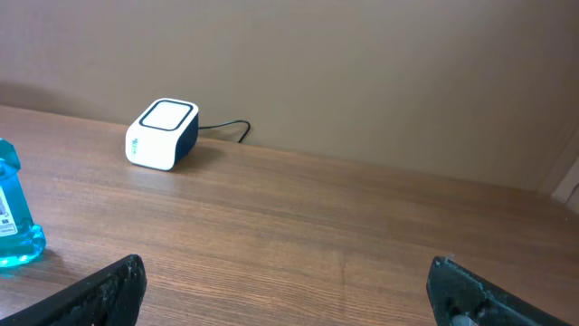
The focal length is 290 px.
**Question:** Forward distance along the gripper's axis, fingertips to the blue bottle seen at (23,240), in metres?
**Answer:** 0.154 metres along the approach axis.

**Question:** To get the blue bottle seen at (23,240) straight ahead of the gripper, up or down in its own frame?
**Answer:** It's down.

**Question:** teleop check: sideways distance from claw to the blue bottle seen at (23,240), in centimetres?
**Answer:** I'd say 26.0 centimetres left.

